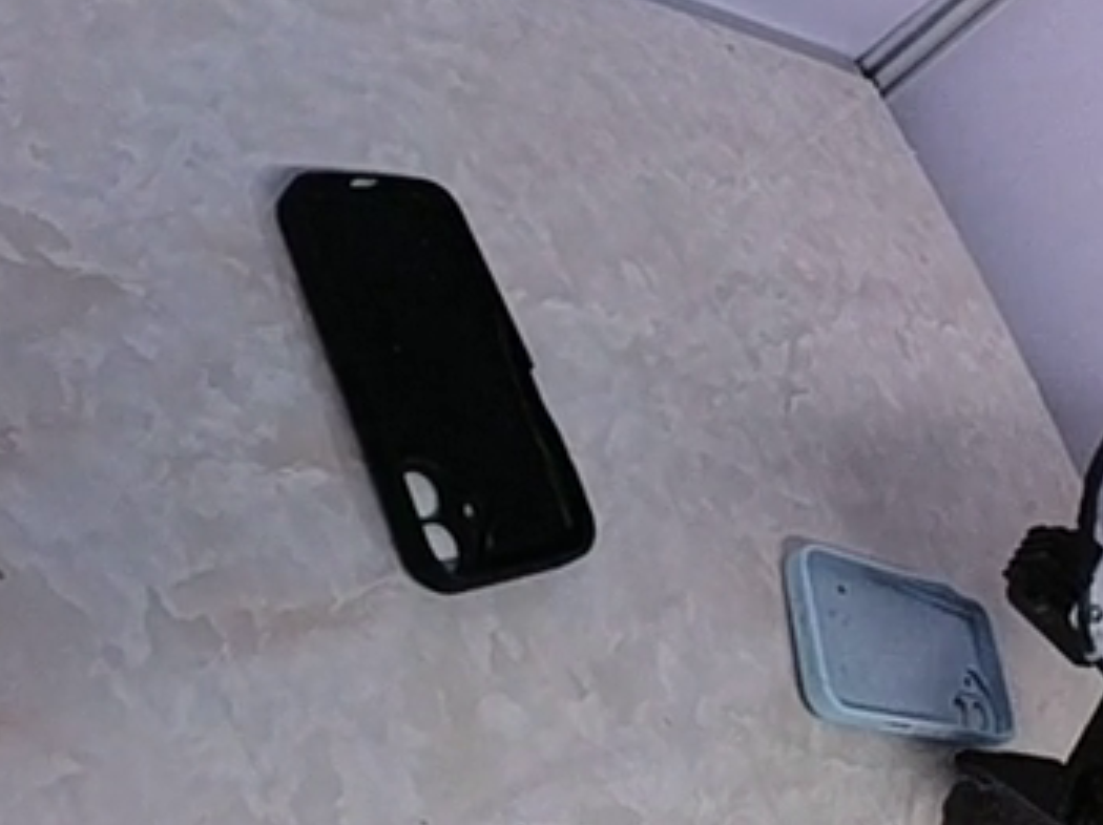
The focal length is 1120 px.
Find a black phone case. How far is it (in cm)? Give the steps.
Location: (433, 366)
Edge pixels: (365, 174), (511, 577)
Span in the image = sqrt((511 - 365)^2 + (577 - 174)^2) = 429 px
Real span ≈ 15.2 cm
Distance from the camera = focal length * real span / span in the image = 1120 * 15.2 / 429 = 39.7 cm
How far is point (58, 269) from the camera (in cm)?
31.3
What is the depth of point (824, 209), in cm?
63.3
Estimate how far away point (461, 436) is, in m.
0.366
